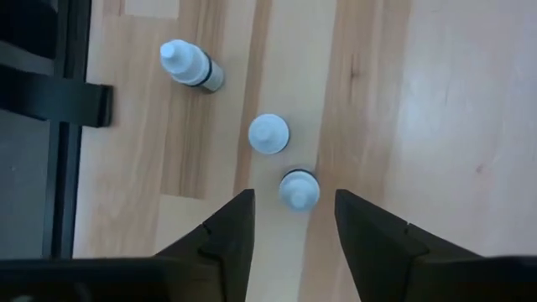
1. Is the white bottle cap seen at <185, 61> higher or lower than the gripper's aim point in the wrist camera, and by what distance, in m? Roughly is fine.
Up 0.05 meters.
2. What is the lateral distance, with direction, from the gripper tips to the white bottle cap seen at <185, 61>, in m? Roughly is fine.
Left 0.05 meters.
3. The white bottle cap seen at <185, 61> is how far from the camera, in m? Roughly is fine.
0.11 meters.
